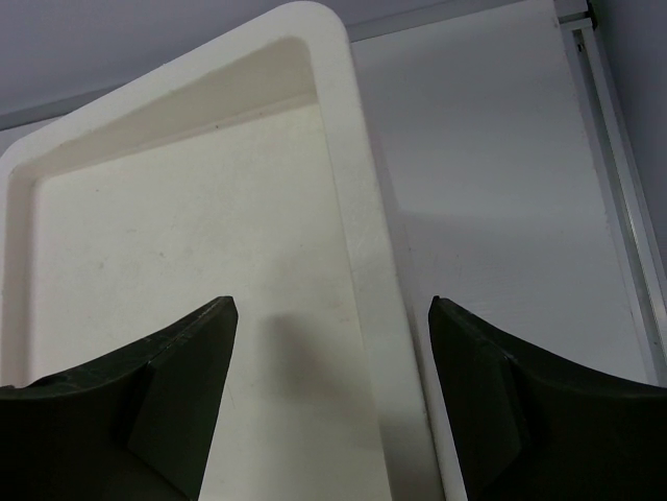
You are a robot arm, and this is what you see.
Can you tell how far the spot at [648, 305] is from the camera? The distance between the lens and the spot at [648, 305] is 0.367 m.
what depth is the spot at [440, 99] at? The depth of the spot at [440, 99] is 0.414 m.
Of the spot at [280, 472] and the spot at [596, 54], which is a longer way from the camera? Of the spot at [280, 472] and the spot at [596, 54], the more distant from the viewpoint is the spot at [596, 54].
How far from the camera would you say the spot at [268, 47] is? The camera is separated from the spot at [268, 47] by 0.152 m.
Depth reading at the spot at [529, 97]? The depth at the spot at [529, 97] is 0.394 m.
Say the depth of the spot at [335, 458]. The distance between the lens and the spot at [335, 458] is 0.147 m.
